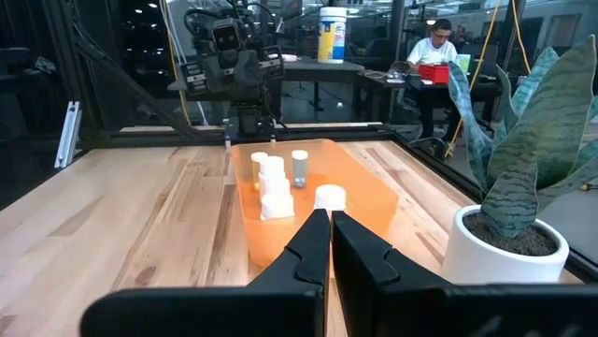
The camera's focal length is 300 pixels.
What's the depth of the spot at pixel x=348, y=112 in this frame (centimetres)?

341.8

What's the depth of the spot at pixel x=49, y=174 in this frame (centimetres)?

55.6

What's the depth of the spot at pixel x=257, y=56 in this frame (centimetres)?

54.8

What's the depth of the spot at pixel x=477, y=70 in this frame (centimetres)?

247.4

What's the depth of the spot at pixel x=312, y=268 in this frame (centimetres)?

6.4

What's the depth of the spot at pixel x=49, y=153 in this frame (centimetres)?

65.3

